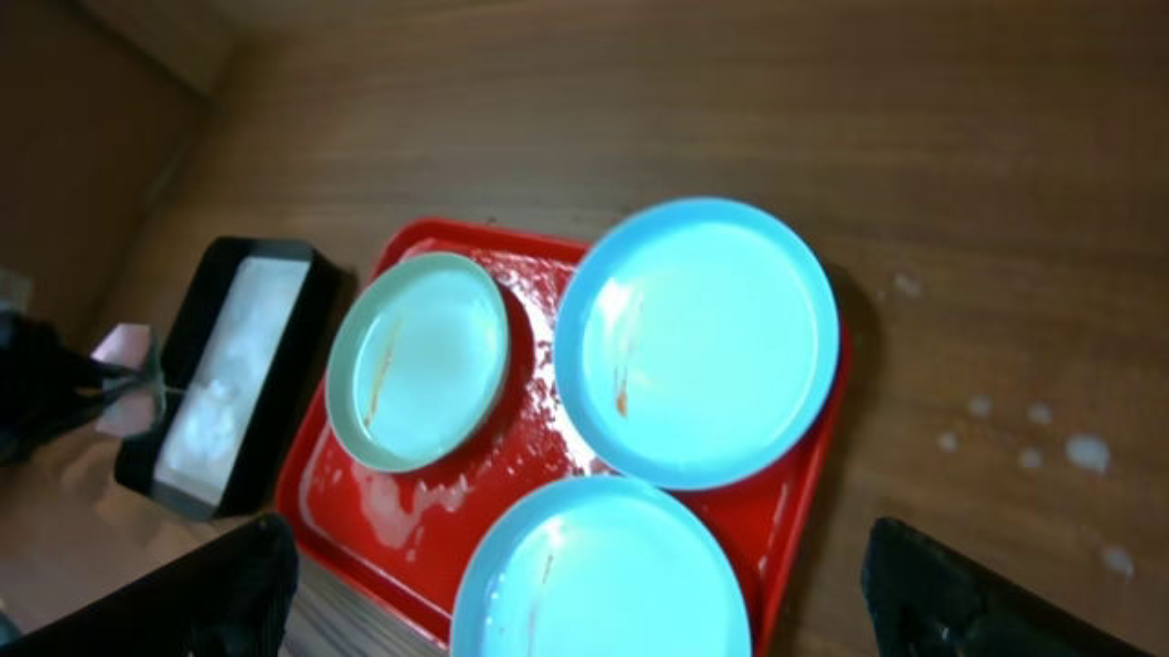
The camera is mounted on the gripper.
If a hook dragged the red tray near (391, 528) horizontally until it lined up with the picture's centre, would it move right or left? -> right
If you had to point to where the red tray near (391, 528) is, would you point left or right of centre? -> left
